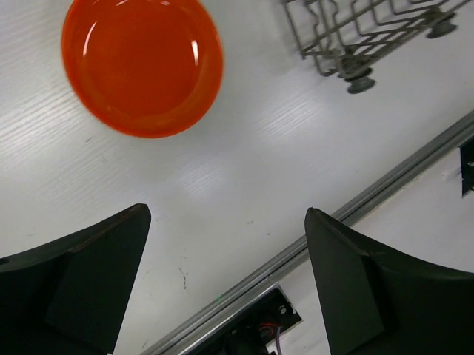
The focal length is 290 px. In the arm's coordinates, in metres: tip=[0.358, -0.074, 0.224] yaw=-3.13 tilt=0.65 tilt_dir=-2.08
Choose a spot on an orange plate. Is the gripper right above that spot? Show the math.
Orange plate: at (144, 62)
Spot straight below the gripper: (168, 138)
Gap right in the image ≈ -0.021 m
Gap up in the image ≈ 0.081 m
Image right, in the arm's axes = (cos(yaw), sin(yaw)) = (cos(-3.13), sin(-3.13)) = (-1.000, -0.012)
Image up, in the arm's axes = (-sin(yaw), cos(yaw)) = (0.012, -1.000)
Move = gap right × image right + gap up × image up = -0.021 × (-1.000, -0.012) + 0.081 × (0.012, -1.000) = (0.022, -0.081) m
Target = tip + move = (0.358, -0.074) + (0.022, -0.081) = (0.380, -0.155) m
Length of the move = √(0.022² + (-0.081)²) = 0.084 m
Lined up (within 0.02 m)? 0.084 ≥ 0.02, so no
